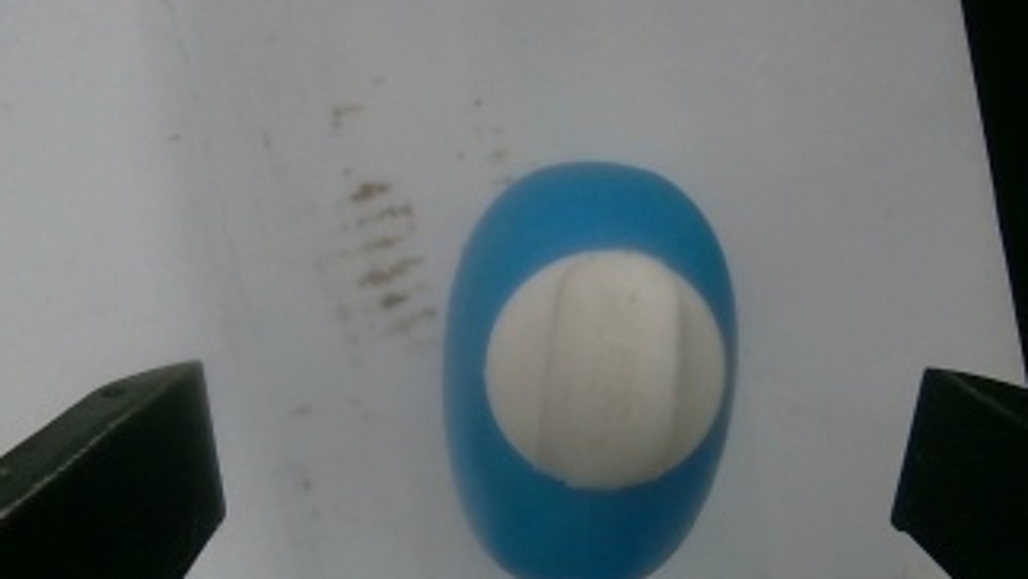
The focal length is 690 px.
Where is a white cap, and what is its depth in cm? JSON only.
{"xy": [606, 364], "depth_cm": 8.8}
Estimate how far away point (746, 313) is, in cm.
27.5
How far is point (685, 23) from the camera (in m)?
0.27
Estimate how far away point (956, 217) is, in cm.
26.6
